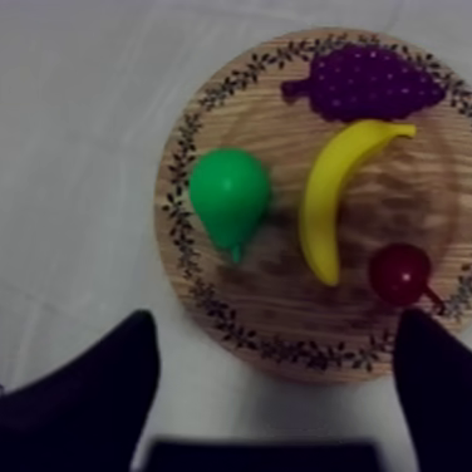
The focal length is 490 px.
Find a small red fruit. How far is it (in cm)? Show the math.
Pixel: (402, 270)
Edge pixels: (368, 275), (429, 276)
Size in the image = √((429 − 368)² + (276 − 275)²) = 61 px
Actual size ≈ 4.6 cm
Depth = focal length × actual size / size in the image = 490 × 4.6 / 61 = 37.0 cm
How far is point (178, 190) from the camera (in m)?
0.416
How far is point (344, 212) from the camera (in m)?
0.401
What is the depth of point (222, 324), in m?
0.394
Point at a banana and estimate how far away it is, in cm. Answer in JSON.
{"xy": [334, 188], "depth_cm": 37.0}
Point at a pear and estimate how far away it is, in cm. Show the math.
Pixel: (227, 195)
Edge pixels: (205, 230), (250, 153)
Size in the image = √((250 − 205)² + (230 − 153)²) = 89 px
Actual size ≈ 6.9 cm
Depth = focal length × actual size / size in the image = 490 × 6.9 / 89 = 38.0 cm
